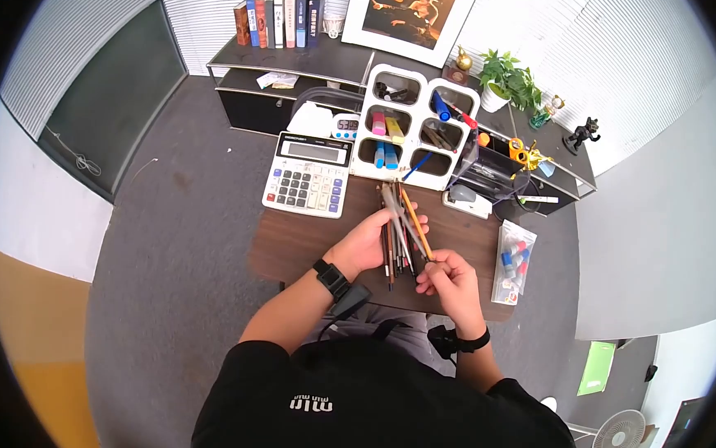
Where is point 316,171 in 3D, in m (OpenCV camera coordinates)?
(-0.082, -0.105, 0.496)

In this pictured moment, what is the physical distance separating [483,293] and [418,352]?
22.4 cm

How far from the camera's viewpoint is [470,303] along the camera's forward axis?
36.7 cm

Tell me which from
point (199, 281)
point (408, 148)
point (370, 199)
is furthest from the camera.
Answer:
point (199, 281)

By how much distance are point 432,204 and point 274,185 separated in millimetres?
334

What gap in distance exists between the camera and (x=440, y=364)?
0.576 meters

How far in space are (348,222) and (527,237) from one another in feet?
1.402

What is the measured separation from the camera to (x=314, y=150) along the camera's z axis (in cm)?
50.4

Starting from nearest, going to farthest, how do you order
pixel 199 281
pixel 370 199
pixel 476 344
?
1. pixel 476 344
2. pixel 370 199
3. pixel 199 281

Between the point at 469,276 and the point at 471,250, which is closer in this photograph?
the point at 469,276

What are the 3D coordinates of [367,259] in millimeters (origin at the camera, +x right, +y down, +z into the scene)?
(17, 62, 437)

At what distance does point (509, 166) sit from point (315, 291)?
0.477 meters

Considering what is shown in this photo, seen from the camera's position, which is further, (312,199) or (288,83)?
(288,83)

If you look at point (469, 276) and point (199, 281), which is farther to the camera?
point (199, 281)

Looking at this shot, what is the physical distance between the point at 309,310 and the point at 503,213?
50.2cm

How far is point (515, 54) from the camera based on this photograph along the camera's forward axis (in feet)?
2.821

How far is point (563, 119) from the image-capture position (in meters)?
1.073

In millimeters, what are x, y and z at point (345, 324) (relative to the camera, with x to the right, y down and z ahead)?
(-31, 251, 598)

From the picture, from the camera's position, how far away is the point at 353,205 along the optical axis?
1.658 feet

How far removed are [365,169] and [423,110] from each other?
0.165 meters

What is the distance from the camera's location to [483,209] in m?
0.535

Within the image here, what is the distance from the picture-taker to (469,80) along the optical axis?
36.98 inches

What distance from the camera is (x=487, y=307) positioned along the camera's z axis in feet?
1.635
